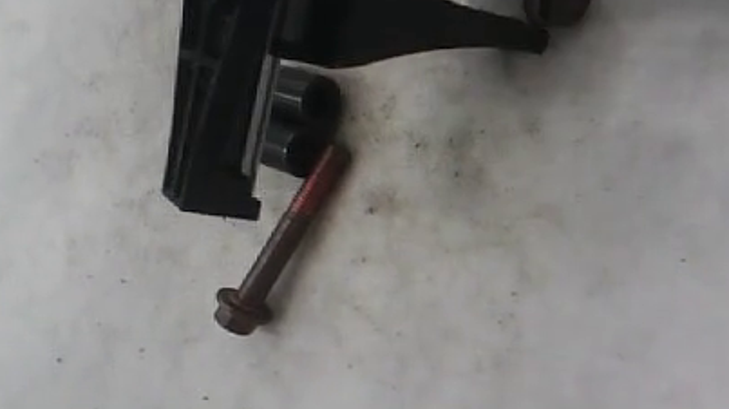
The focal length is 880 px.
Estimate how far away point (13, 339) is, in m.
0.413
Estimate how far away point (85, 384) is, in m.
0.378
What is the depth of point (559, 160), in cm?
25.6
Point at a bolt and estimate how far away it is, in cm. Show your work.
Location: (241, 310)
Endpoints: (226, 330), (345, 172)
Size in the image = √((345 - 226)² + (330 - 172)²) = 198 px
True size ≈ 6.9 cm
Depth = focal length × true size / size in the image = 880 × 6.9 / 198 = 30.7 cm
